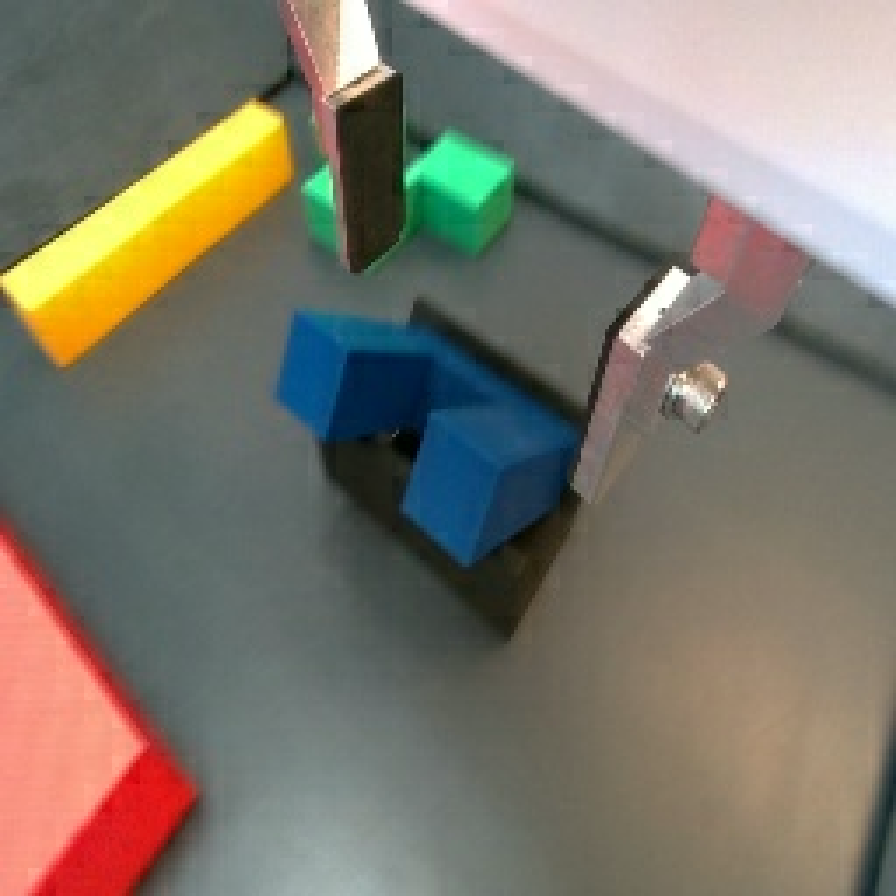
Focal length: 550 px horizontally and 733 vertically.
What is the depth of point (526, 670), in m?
0.246
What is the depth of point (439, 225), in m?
0.392
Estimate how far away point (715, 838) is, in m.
0.212
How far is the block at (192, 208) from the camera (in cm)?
34.7
